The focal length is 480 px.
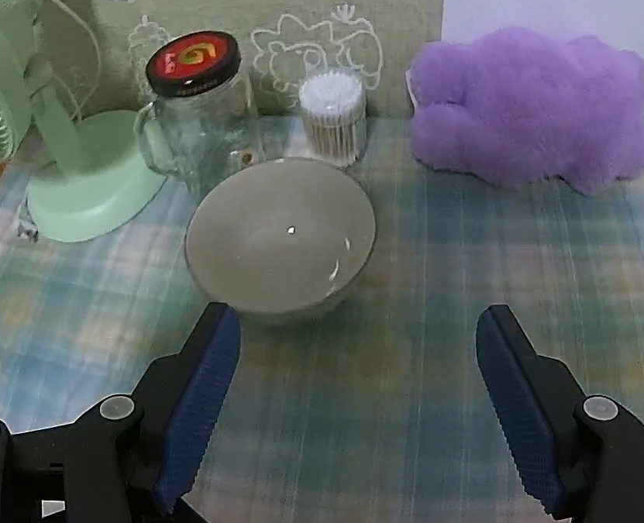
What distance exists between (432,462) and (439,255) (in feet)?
0.52

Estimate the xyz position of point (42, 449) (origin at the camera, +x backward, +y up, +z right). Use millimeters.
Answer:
(-74, -37, -53)

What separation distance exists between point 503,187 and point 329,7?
0.722 ft

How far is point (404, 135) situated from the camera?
0.44 m

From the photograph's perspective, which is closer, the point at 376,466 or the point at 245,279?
the point at 376,466

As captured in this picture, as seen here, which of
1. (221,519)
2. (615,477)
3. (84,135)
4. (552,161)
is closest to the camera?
(615,477)

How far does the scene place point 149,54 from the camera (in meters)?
0.44

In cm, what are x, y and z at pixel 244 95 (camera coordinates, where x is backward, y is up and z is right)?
(-33.6, 12.1, -5.9)

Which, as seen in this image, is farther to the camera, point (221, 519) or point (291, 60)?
point (291, 60)

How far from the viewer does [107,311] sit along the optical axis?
1.211ft

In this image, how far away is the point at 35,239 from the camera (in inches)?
16.51

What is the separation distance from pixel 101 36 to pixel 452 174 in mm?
384

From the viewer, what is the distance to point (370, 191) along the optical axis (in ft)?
1.34

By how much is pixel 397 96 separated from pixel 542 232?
0.20 metres

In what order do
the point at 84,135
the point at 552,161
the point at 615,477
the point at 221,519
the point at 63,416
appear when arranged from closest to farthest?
the point at 615,477
the point at 221,519
the point at 63,416
the point at 552,161
the point at 84,135

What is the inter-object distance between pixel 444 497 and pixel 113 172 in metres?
0.39

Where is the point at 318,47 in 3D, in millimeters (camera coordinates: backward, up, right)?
(-412, 197, -6)

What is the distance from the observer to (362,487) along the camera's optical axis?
280 millimetres

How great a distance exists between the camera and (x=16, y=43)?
294mm

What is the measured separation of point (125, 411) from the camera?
0.08m

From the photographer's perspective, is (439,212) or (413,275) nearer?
(413,275)

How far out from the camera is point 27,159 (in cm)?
48.8

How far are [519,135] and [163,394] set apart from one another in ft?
1.13
